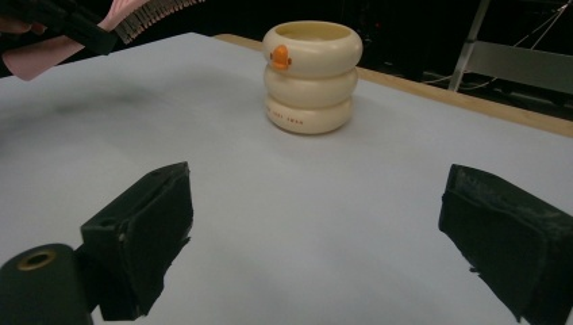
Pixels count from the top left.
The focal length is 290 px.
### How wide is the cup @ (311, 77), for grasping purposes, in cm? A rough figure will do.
approx. 10 cm

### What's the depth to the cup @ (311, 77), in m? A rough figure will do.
approx. 0.28 m

